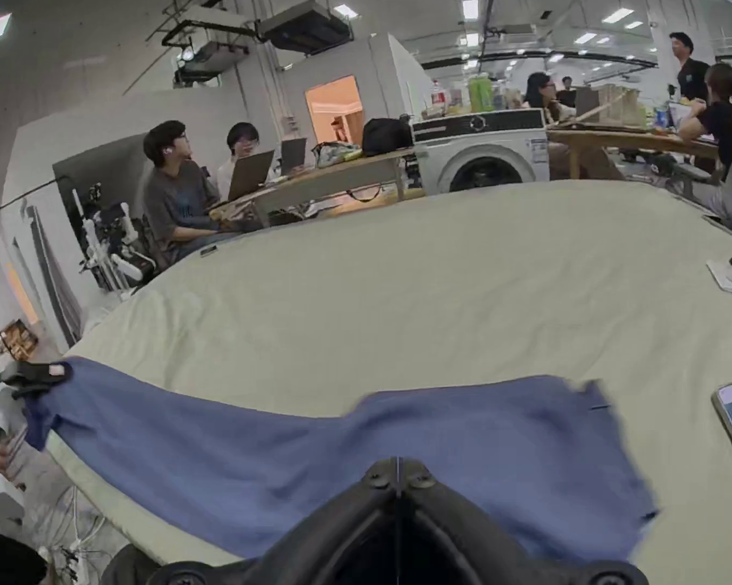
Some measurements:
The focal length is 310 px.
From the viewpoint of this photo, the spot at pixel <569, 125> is forty-one inches away.
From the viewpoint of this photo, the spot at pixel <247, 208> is sixty-four inches away.
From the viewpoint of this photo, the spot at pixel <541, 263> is sixteen inches away.
